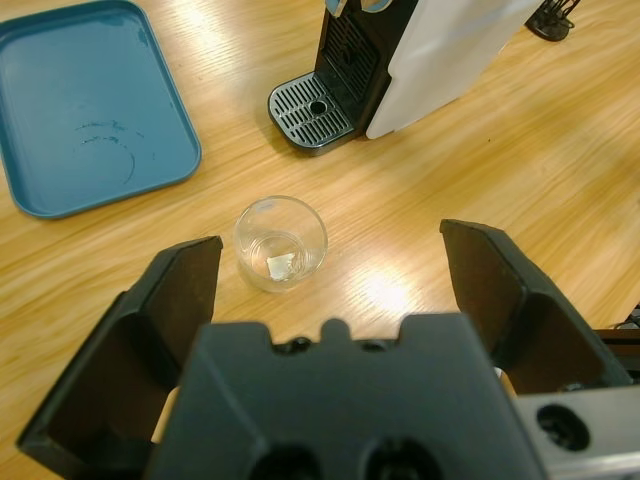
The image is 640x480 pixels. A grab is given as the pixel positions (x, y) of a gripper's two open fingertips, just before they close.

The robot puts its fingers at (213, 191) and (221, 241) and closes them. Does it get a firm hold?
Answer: No

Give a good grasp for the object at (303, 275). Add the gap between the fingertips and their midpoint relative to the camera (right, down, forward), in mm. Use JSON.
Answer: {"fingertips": [[228, 227], [258, 237]], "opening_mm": 29, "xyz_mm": [-78, -25, 279]}

